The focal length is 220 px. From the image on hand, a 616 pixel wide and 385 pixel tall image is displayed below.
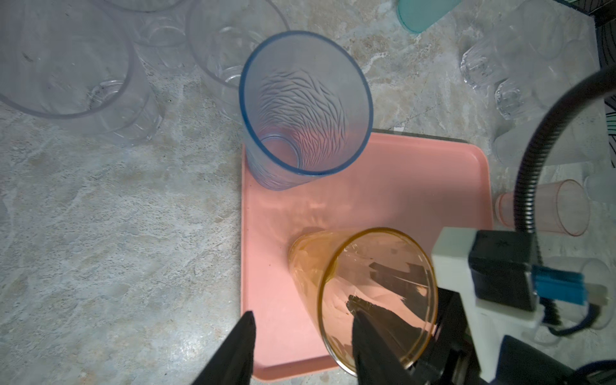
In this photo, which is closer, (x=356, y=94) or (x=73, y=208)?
(x=356, y=94)

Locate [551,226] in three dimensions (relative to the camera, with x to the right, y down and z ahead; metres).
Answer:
(0.342, 0.040, 0.298)

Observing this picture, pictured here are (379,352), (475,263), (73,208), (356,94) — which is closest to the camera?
(379,352)

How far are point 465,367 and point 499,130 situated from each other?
391 millimetres

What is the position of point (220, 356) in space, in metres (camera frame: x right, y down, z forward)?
(-0.026, 0.048, 0.068)

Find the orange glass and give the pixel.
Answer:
(309, 266)

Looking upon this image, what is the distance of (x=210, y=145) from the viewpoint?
0.799ft

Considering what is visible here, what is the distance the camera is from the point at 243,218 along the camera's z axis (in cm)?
23.9

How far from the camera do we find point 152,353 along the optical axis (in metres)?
0.213

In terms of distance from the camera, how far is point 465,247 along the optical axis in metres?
0.130

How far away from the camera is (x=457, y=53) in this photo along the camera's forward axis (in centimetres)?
36.4

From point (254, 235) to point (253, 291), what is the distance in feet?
0.193

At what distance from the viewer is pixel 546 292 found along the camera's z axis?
0.366ft

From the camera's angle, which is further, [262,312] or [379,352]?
[262,312]

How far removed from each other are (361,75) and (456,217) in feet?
0.974

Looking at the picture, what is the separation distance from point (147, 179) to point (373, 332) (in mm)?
246

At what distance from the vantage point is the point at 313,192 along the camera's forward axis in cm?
27.2

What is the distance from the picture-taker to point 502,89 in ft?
1.233
